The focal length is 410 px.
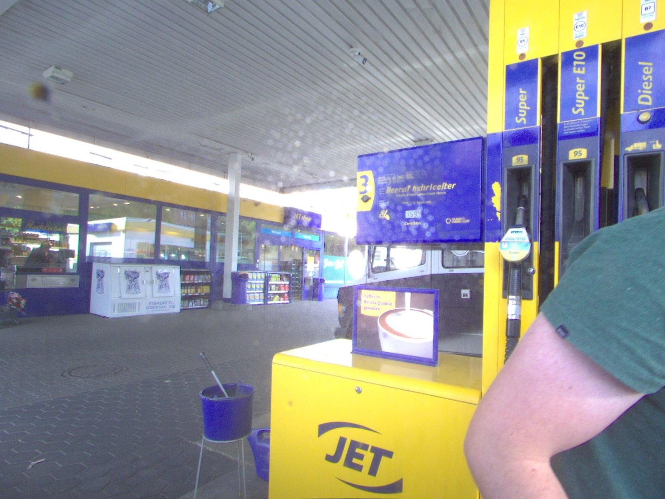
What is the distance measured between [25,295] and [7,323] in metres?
1.06

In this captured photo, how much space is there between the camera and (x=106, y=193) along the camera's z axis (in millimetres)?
10384

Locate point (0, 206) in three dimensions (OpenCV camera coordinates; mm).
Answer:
(-6829, -842, 8715)

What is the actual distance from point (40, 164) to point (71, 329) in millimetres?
3730

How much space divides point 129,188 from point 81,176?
3.65 feet

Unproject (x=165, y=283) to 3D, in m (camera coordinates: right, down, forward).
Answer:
(-4.28, 0.84, 10.65)

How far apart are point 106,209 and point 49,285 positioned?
4.76m

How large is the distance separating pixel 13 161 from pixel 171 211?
4.89 meters

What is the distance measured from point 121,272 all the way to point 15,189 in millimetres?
3262

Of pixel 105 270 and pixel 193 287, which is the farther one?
pixel 193 287

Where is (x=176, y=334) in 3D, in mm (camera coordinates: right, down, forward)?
(-3125, 1642, 8313)

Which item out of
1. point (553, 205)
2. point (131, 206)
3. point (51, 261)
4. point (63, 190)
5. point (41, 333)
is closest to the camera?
point (553, 205)

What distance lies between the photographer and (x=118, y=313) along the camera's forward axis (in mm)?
9696

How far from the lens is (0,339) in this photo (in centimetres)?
691

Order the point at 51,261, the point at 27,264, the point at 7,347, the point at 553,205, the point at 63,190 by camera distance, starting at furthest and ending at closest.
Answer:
1. the point at 51,261
2. the point at 27,264
3. the point at 63,190
4. the point at 7,347
5. the point at 553,205

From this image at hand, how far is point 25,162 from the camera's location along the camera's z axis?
8.97 meters

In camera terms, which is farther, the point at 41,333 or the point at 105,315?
the point at 105,315

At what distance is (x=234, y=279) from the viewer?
40.2ft

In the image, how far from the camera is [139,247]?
52.8 feet

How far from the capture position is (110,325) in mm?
8600

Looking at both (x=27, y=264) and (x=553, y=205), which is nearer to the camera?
(x=553, y=205)

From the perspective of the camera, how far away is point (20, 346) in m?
6.62

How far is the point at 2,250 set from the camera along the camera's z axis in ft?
25.9
